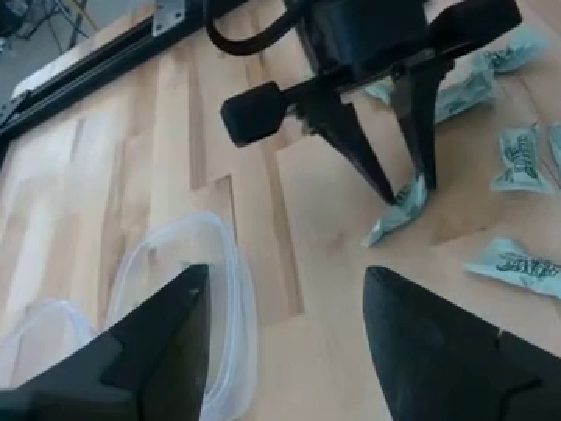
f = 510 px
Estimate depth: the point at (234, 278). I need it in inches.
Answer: 14.5 in.
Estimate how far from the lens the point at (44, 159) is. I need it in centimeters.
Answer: 62.3 cm.
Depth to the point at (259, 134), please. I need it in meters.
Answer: 0.304 m.
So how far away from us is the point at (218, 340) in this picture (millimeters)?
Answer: 345 mm.
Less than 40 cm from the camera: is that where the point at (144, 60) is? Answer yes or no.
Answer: No.
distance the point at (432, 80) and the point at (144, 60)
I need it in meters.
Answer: 0.453 m.
